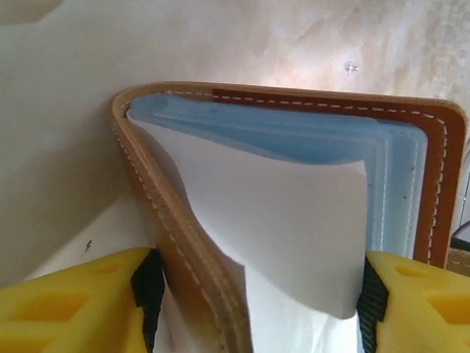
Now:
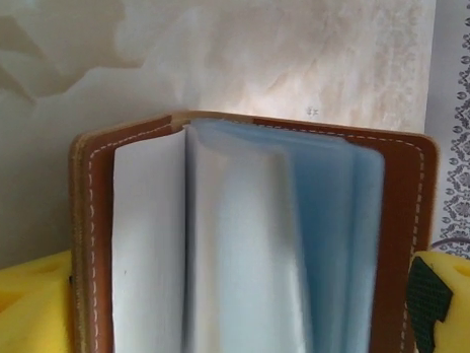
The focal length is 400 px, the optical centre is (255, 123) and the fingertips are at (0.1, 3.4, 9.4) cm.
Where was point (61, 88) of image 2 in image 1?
[31, 17]
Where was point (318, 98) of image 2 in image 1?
[359, 53]
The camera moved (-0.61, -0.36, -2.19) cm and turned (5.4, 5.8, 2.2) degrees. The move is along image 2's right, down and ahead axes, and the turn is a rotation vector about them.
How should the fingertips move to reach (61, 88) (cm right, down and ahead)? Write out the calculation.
Same point in image 1: (31, 17)
Lens distortion: small
With the camera's turn undone = (31, 17) rotated by (-5.4, -5.8, -2.2) degrees = (-24, 61)
Shift in x = -24 - 61 = -85 px
Pixels from centre = -24 - 255 = -279 px
Depth = (focal length · move right - pixels from centre · move ahead) / shift = (400 · (-0.61) - (-279) · (-2.19)) / (-85) = (-244 - 611.01) / (-85) = -855.01 / (-85) = 10.1 cm
Right of the camera = (x - centre x) · depth / focal length = (61 - 255) · 10.1 / 400 = -4.9 cm
Down from the camera = (y - centre y) · depth / focal length = (88 - 123) · 10.1 / 400 = -0.9 cm
Offset = (right, down, depth) - fingertips = (-4.9, -0.9, 10.1) - (0.1, 3.4, 9.4) = (-5.0, -4.3, 0.7) cm
Between the fingers? no
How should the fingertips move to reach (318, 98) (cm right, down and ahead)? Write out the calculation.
Same point in image 1: (359, 53)
Lens distortion: small
With the camera's turn undone = (359, 53) rotated by (-5.4, -5.8, -2.2) degrees = (314, 89)
Shift in y = 89 - 98 = -9 px, too small to triangulate
Estimated depth ≈ 24.5 cm
Right of the camera = (x - centre x) · depth / focal length = (318 - 255) · 24.5 / 400 = 3.9 cm
Down from the camera = (y - centre y) · depth / focal length = (98 - 123) · 24.5 / 400 = -1.5 cm
Offset = (right, down, depth) - fingertips = (3.9, -1.5, 24.5) - (0.1, 3.4, 9.4) = (3.8, -4.9, 15.1) cm
Between the fingers? no
